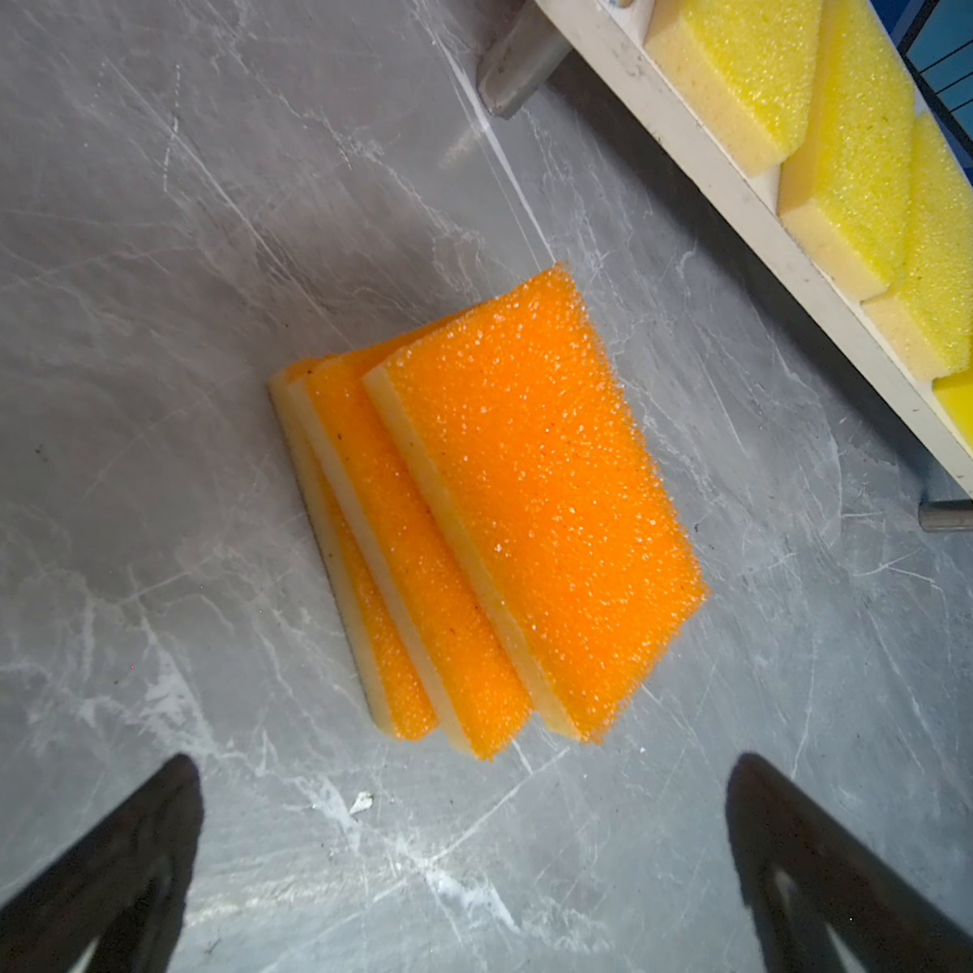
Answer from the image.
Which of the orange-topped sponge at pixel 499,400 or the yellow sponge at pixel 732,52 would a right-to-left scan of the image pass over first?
the yellow sponge
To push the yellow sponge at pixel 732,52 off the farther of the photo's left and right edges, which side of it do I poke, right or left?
right
